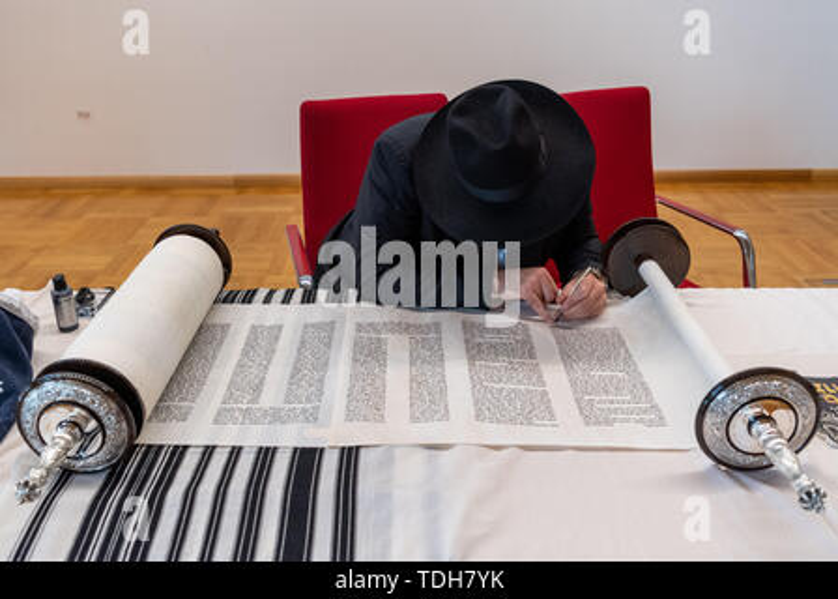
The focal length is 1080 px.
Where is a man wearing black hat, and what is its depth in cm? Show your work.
Position in the image: (492, 189)
Endpoints: (373, 148), (590, 223)
Apparent size = √((590 − 373)² + (223 − 148)²) = 230 px
Actual size ≈ 39.9 cm
Distance = focal length × actual size / apparent size = 1080 × 39.9 / 230 = 187.4 cm
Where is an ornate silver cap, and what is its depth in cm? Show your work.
Position in the image: (72, 427)
Endpoints: (17, 485), (116, 395)
Apparent size = √((116 − 17)² + (485 − 395)²) = 134 px
Actual size ≈ 19.2 cm
Distance = focal length × actual size / apparent size = 1080 × 19.2 / 134 = 154.7 cm
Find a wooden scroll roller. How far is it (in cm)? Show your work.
Position in the image: (732, 395)
Endpoints: (623, 227), (822, 508)
Apparent size = √((822 − 623)² + (508 − 227)²) = 344 px
Actual size ≈ 49.3 cm
Distance = focal length × actual size / apparent size = 1080 × 49.3 / 344 = 154.8 cm
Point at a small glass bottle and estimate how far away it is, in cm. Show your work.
Position in the image: (64, 304)
Endpoints: (58, 274), (68, 332)
Apparent size = √((68 − 58)² + (332 − 274)²) = 59 px
Actual size ≈ 10.5 cm
Distance = focal length × actual size / apparent size = 1080 × 10.5 / 59 = 192.2 cm
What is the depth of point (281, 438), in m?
1.652
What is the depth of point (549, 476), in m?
1.580
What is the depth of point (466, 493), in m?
1.543
